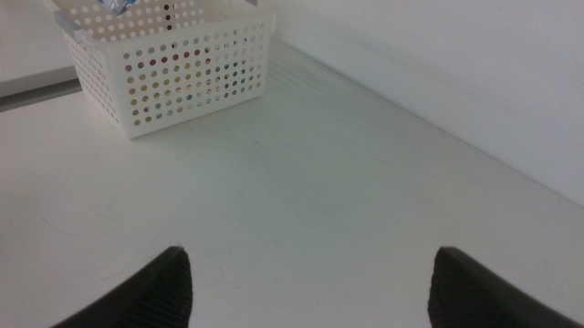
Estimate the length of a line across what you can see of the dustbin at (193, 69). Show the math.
Physical size: about 27.7 cm
Endpoints: (76, 69), (267, 69)
Size in the image = 267 - 76 = 191 px
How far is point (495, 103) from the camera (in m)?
0.582
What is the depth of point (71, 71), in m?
0.714
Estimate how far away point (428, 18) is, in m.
0.610
